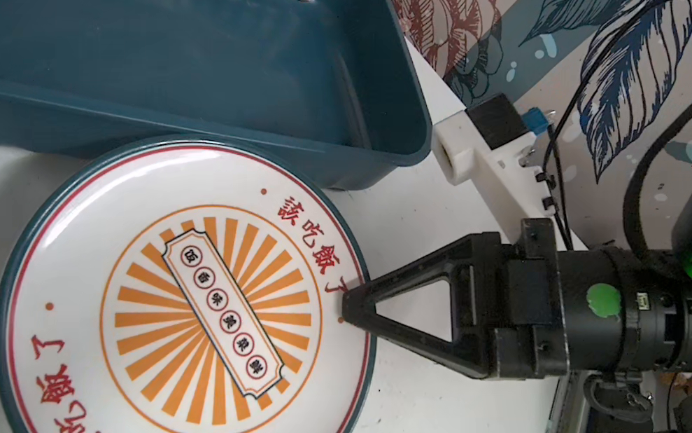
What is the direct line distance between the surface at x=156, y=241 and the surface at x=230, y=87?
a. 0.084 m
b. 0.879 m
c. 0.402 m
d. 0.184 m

d

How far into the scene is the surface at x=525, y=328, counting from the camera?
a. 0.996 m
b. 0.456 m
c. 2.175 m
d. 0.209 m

d

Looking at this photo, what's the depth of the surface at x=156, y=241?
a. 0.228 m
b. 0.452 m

a

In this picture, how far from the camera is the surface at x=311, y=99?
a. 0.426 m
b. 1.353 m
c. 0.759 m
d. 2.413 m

a

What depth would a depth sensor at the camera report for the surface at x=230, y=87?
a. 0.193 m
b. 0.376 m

b

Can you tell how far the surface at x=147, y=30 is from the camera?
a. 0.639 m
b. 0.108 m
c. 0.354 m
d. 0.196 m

c

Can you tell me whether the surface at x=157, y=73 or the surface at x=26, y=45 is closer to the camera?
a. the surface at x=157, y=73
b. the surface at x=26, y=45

b

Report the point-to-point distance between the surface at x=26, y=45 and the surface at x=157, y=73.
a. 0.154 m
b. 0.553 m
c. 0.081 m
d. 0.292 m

c

